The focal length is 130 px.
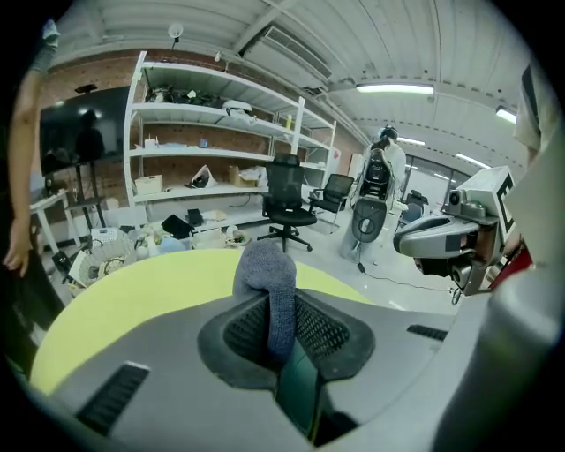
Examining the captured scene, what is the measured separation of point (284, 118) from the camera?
2279 millimetres

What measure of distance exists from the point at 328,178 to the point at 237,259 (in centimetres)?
271.3

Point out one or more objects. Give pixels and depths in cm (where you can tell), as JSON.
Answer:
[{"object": "green box", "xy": [300, 388]}, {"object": "cloth", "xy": [265, 275], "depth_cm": 8.8}]

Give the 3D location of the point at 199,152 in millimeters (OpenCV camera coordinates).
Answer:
(-848, -737, 1167)

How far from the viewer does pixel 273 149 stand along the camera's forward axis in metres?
2.392

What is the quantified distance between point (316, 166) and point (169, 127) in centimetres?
254.2

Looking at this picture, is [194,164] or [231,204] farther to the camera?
[231,204]

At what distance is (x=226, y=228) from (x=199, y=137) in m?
1.424

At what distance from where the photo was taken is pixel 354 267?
1531 mm

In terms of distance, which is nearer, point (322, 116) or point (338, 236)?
point (338, 236)

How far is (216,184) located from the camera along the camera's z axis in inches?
65.04

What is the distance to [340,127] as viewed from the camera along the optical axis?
3.416m

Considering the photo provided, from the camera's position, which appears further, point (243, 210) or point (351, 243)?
point (243, 210)

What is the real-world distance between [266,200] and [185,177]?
133.2 centimetres

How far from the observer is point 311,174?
3089 millimetres

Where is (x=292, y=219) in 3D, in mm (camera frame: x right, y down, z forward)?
(119, -43, 1400)

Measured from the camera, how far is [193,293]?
19.9 cm

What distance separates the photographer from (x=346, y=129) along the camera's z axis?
11.725 feet
